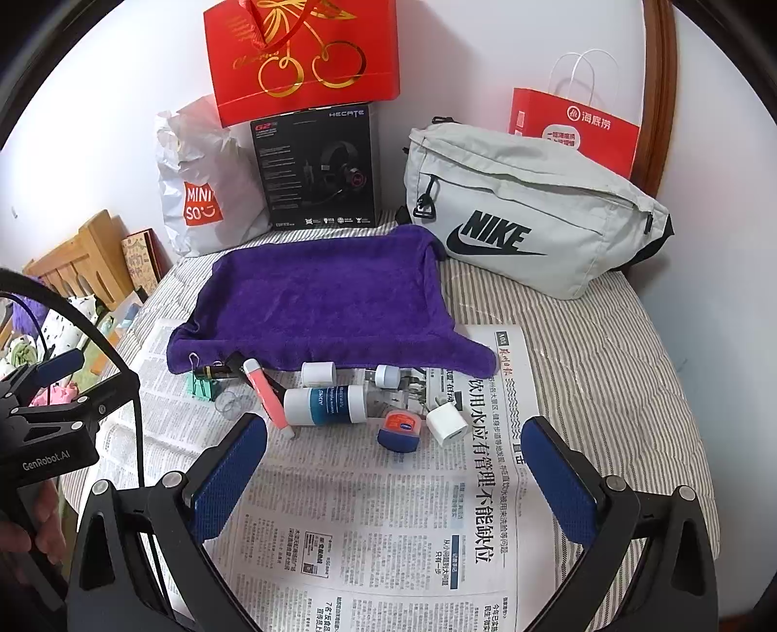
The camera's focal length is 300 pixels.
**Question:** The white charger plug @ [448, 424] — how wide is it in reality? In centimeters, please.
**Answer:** I'd estimate 3.5 centimeters.

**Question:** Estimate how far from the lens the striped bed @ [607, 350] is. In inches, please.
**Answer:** Looks like 12.7 inches.

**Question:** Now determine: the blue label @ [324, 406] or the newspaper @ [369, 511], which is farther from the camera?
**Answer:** Looks like the blue label.

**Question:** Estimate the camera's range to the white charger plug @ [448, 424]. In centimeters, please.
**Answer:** That's 24.7 centimeters.

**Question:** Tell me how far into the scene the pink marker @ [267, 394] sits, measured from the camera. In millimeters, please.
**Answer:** Approximately 267 millimeters.

